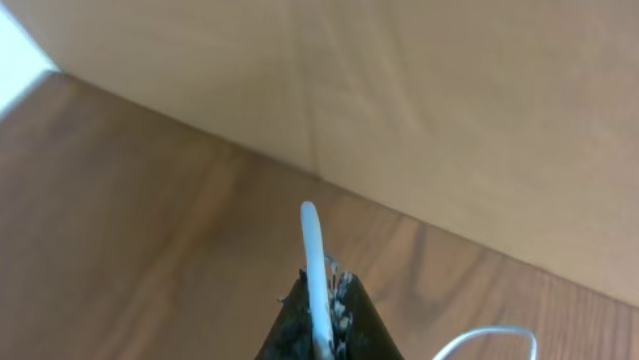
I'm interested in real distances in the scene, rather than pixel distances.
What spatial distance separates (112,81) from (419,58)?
1.328 ft

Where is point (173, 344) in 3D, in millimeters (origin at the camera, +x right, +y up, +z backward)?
(-131, -148, -388)

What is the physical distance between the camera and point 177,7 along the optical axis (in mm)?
328

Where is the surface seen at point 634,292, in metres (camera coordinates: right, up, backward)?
(0.267, -0.095, -0.363)

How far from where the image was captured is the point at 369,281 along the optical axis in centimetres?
40.8

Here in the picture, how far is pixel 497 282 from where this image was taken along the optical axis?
0.401 m

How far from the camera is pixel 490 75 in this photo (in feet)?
0.798

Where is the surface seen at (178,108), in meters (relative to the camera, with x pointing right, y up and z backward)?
(-0.161, 0.082, -0.486)

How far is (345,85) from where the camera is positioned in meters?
0.312

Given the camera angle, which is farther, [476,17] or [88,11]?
[88,11]

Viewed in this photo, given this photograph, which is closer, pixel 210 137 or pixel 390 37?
pixel 390 37

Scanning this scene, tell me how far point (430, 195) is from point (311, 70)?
0.523ft

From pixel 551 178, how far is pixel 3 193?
547 mm

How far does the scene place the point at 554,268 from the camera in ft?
1.284

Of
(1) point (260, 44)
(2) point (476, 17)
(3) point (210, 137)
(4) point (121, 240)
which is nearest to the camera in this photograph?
(2) point (476, 17)

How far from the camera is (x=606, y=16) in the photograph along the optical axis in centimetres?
18.5

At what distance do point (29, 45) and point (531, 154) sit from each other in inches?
23.43

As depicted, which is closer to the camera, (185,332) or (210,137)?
(185,332)

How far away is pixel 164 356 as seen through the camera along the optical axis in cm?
38.3

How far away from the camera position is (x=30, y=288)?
421mm

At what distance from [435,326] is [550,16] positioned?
0.279 m

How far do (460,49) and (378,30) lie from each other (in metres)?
0.049

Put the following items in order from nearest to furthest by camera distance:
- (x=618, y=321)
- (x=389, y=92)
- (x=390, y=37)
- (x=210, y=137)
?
(x=390, y=37), (x=389, y=92), (x=618, y=321), (x=210, y=137)
